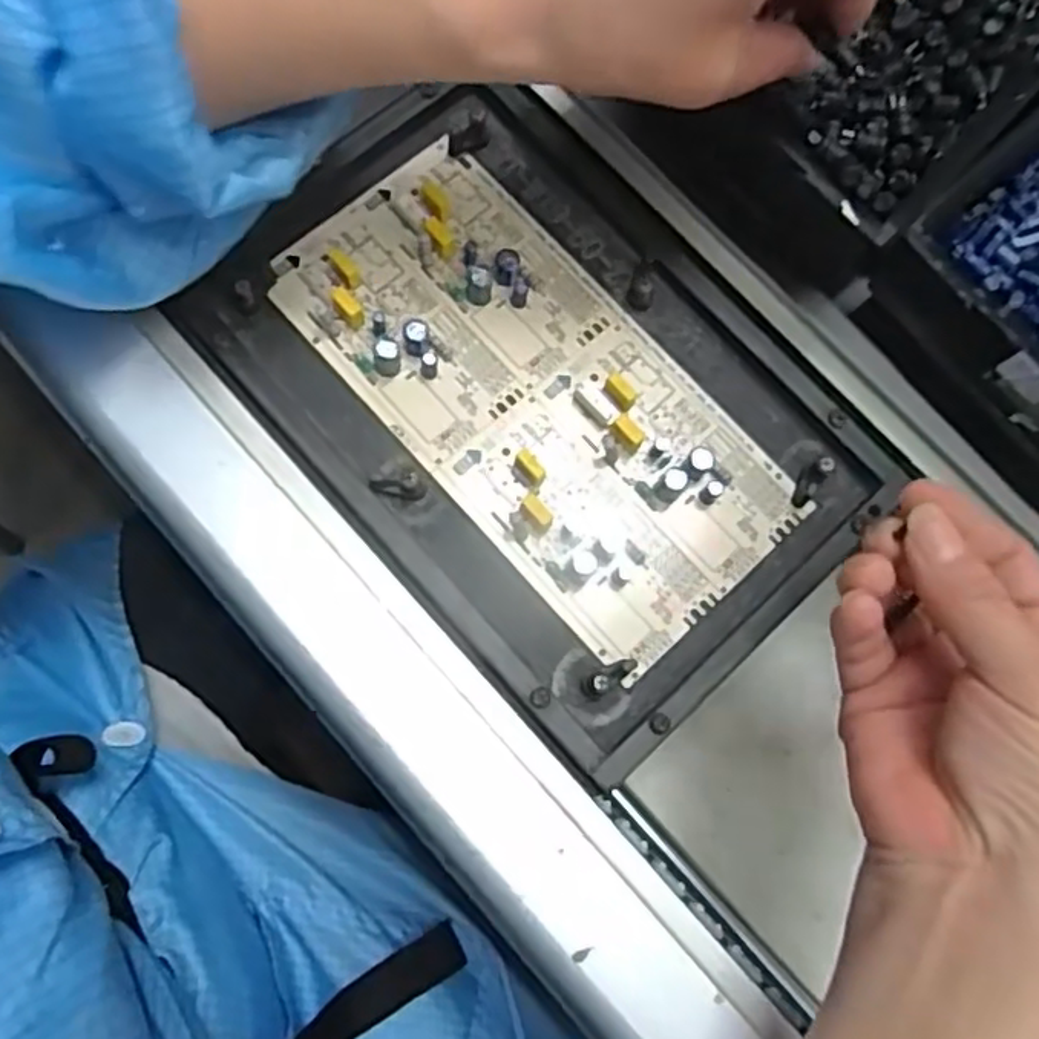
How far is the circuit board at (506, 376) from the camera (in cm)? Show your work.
Edges: (347, 206), (724, 597)
Physical span ≈ 21.1 cm
Span in the image = √((724 - 347)² + (597 - 206)²) = 543 px
Focal length ≈ 860 px
Depth = focal length · physical span / span in the image = 860 · 21.1 / 543 = 33.4 cm
